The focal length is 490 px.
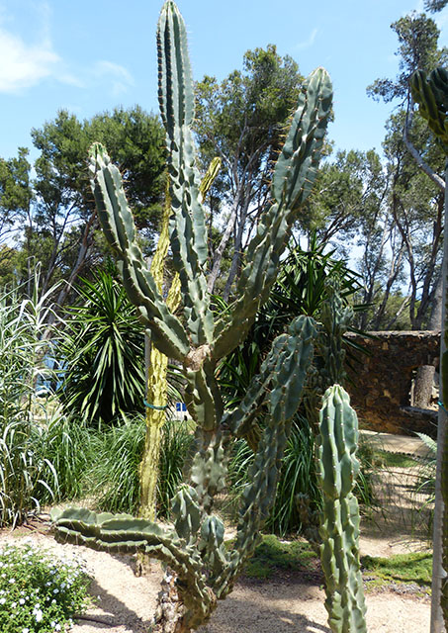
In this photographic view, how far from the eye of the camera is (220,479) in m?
2.27

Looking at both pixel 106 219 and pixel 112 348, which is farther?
pixel 112 348

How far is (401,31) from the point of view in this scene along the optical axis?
37.8ft

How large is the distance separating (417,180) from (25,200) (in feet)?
42.5

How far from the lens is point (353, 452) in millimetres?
1655

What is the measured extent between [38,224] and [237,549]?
16377mm

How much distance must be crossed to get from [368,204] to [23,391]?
55.7 feet

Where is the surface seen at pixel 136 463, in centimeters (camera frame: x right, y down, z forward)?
(-74, 125, 419)

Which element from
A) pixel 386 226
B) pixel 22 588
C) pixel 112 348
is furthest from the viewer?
pixel 386 226

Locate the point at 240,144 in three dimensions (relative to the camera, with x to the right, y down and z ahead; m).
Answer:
(0.50, -5.15, 14.74)

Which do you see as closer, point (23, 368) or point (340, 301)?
point (340, 301)

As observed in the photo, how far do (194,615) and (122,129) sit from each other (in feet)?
47.4

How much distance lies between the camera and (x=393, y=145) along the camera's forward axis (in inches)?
648

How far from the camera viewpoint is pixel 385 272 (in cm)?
2412

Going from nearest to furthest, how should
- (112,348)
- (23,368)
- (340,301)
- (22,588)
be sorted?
(22,588), (340,301), (23,368), (112,348)

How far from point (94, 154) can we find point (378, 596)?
3.03 meters

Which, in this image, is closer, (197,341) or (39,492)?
(197,341)

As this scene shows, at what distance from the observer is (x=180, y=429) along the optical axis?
4703mm

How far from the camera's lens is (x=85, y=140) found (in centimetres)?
1484

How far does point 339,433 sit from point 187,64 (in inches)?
82.5

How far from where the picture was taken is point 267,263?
7.36ft

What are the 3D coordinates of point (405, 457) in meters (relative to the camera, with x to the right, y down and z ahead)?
(2.53, 1.96, 6.83)

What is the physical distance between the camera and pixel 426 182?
51.1 feet
